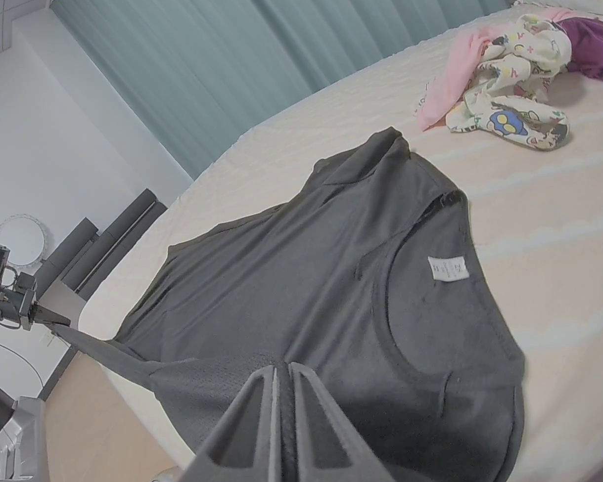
How far from the point at (x=394, y=184) is the point at (x=193, y=62)?
(A) 81.0 in
(B) 54.5 in
(A) 81.0 in
Out of the point at (x=56, y=282) and the point at (x=394, y=184), which is closer in?
(A) the point at (x=56, y=282)
(B) the point at (x=394, y=184)
(B) the point at (x=394, y=184)
Of the two, the point at (x=327, y=159) and the point at (x=242, y=116), which is closest to the camera?
(A) the point at (x=242, y=116)
(B) the point at (x=327, y=159)
(B) the point at (x=327, y=159)
From the camera's point of view, is the point at (x=400, y=85) more than 39 in away?
(A) Yes
(B) No
(B) No
